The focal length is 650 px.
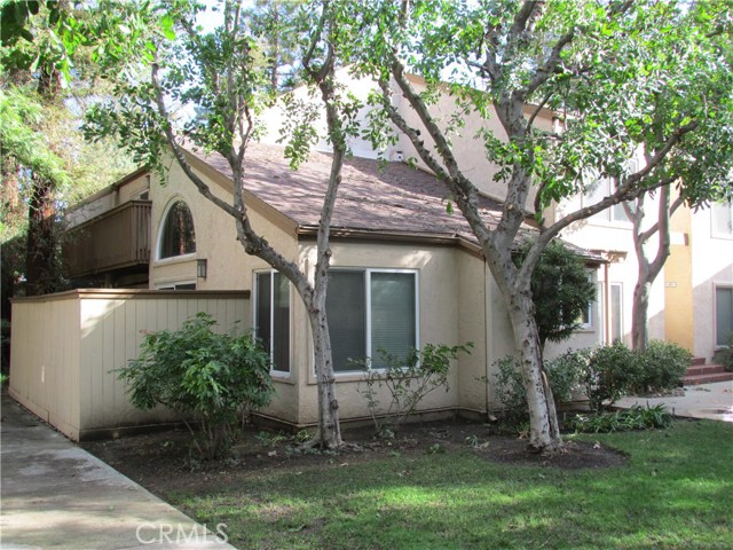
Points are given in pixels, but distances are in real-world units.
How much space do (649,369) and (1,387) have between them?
1433 centimetres

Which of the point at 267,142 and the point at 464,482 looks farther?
the point at 267,142

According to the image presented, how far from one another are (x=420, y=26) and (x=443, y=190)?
22.0ft

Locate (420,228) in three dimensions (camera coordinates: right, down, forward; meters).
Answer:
(0.88, -0.75, 10.53)

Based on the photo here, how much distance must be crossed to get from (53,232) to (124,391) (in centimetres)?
824

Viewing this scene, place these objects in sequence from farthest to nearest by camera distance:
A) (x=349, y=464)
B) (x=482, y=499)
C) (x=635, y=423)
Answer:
(x=635, y=423), (x=349, y=464), (x=482, y=499)

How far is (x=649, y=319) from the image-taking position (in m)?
15.2

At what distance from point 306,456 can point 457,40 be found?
5.44m

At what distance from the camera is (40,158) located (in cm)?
1203

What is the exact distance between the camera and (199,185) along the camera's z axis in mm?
8102

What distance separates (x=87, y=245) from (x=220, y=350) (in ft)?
39.2

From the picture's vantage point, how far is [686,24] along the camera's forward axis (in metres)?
7.86

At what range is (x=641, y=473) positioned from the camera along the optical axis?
267 inches

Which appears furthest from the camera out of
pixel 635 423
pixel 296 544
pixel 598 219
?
pixel 598 219

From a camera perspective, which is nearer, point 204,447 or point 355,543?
point 355,543

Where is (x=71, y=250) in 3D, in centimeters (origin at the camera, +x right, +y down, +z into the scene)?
(-853, -71, 1877)

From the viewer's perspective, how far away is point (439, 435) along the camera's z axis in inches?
363

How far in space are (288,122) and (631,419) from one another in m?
6.56

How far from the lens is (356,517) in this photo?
18.2ft

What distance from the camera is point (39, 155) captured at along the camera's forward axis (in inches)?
471

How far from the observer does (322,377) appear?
8172mm

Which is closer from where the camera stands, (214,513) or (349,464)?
(214,513)

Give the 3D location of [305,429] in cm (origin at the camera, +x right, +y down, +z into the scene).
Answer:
(-86, 216, 912)
